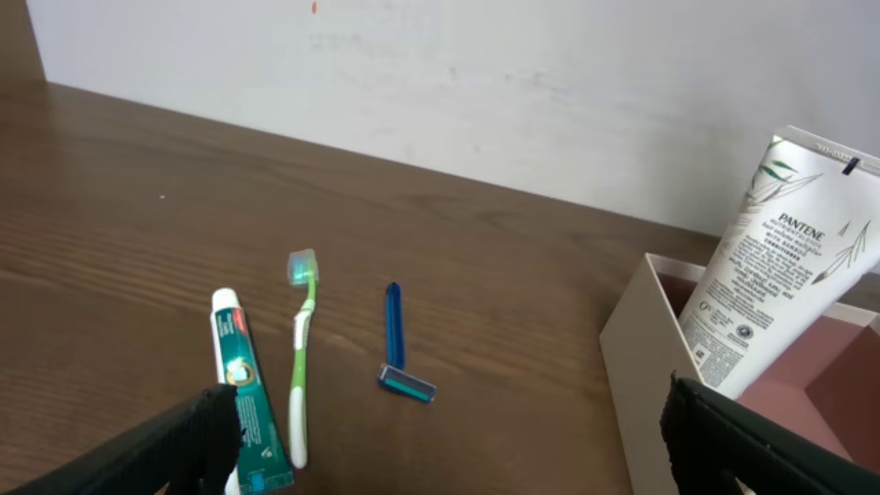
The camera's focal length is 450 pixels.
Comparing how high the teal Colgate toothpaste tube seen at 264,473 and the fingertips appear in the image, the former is lower.
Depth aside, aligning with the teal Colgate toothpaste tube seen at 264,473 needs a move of 93 mm left and 135 mm down.
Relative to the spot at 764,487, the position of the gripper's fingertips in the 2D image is higher.
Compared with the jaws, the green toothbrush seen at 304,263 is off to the left.
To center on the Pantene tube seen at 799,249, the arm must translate right.
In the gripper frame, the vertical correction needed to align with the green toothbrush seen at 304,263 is 102 mm down.
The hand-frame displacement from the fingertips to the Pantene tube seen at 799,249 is 184 mm right, 29 mm down and 135 mm forward.
